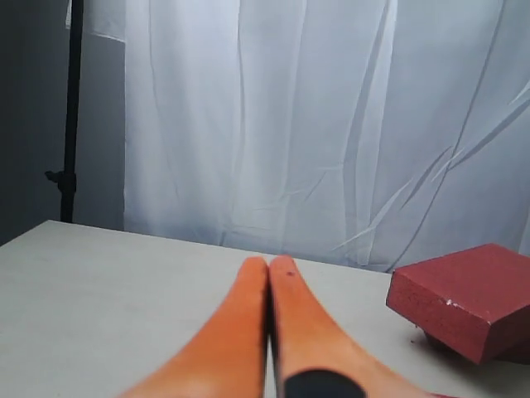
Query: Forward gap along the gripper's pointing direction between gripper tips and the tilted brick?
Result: 28.4 centimetres.
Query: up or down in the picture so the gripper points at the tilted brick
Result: Down.
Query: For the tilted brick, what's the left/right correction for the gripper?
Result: Right: 23.2 centimetres.
